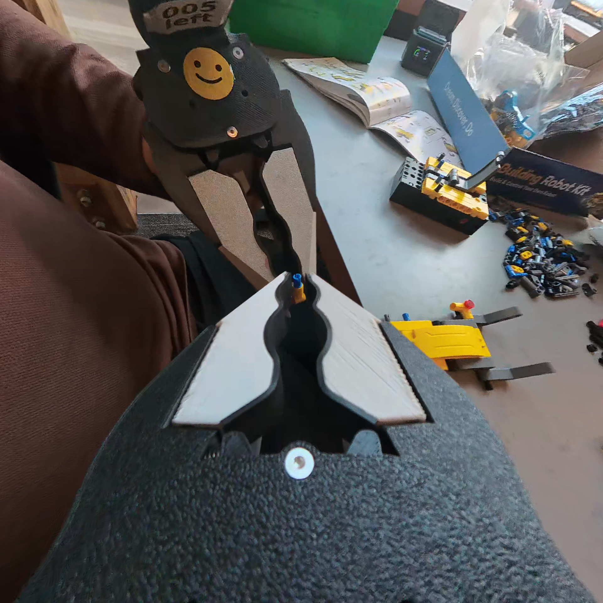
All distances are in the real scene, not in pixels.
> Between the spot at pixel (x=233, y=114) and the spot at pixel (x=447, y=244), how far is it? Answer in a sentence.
In the real scene, the spot at pixel (x=447, y=244) and the spot at pixel (x=233, y=114) are separated by 24.4 cm, point to point.
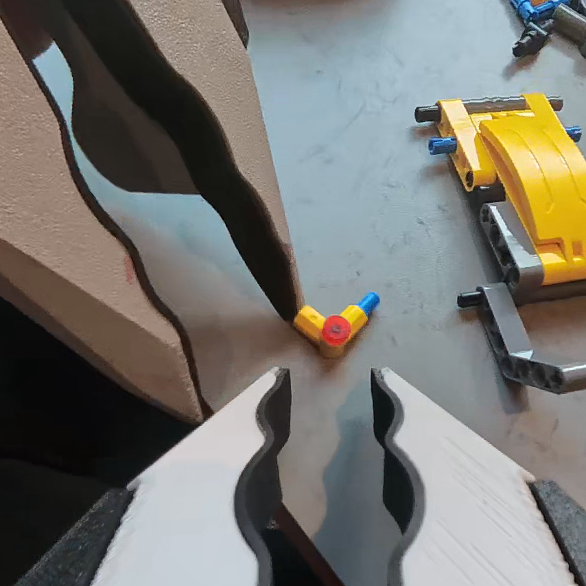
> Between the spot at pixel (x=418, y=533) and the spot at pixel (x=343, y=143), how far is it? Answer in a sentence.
In the real scene, the spot at pixel (x=343, y=143) and the spot at pixel (x=418, y=533) are separated by 15.3 cm, point to point.
